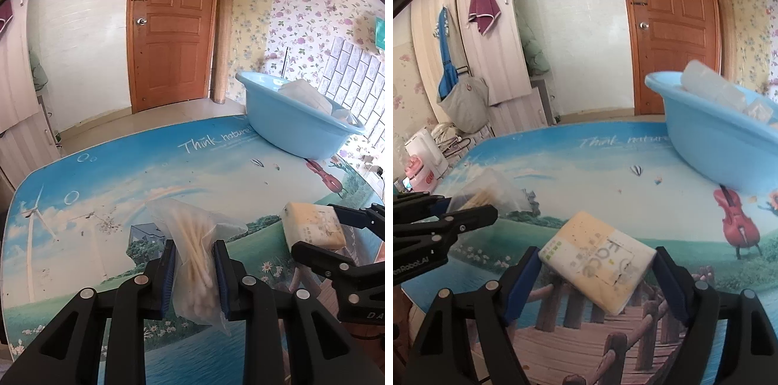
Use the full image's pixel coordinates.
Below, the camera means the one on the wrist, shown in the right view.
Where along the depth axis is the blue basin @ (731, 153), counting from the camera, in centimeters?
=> 11.8 centimeters.
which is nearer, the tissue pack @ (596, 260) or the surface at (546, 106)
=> The tissue pack @ (596, 260).
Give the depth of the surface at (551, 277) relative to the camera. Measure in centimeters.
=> 12.5 centimeters.
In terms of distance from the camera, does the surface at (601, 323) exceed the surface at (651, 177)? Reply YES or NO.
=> NO.
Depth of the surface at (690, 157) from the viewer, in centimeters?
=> 17.4 centimeters.
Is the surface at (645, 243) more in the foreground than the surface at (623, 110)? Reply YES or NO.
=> YES.
